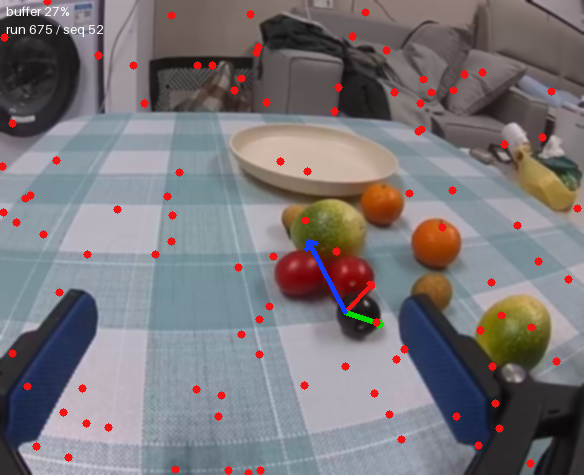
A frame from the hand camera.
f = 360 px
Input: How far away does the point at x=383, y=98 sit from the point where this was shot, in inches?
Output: 58.1
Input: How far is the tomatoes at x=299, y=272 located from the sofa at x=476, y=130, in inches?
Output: 68.2
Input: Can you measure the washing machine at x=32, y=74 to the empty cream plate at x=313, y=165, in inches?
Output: 61.2
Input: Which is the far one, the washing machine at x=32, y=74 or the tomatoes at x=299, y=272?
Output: washing machine
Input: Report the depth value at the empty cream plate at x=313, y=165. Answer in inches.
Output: 20.4
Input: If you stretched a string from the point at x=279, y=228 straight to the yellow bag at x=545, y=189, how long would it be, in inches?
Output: 31.3
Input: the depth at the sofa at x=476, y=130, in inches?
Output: 63.7
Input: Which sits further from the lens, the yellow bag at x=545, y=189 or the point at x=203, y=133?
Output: yellow bag at x=545, y=189
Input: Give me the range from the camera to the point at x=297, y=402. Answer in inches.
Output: 8.0
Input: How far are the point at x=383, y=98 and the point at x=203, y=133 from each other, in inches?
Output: 43.7
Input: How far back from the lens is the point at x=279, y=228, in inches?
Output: 14.7
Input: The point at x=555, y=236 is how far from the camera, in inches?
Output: 16.9
